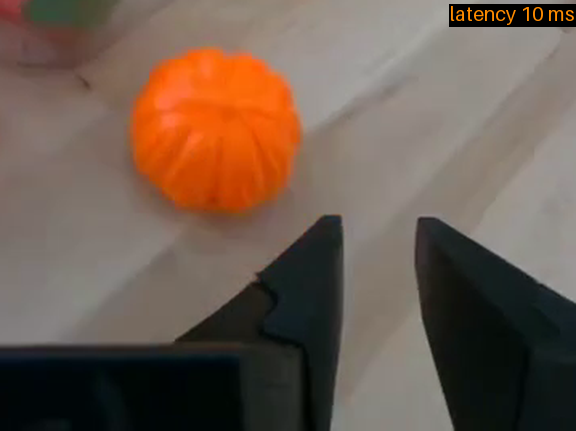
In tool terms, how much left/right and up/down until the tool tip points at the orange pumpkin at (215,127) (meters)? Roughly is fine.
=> Left: 0.04 metres / up: 0.01 metres.
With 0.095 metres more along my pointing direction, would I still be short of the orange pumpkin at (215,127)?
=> No.
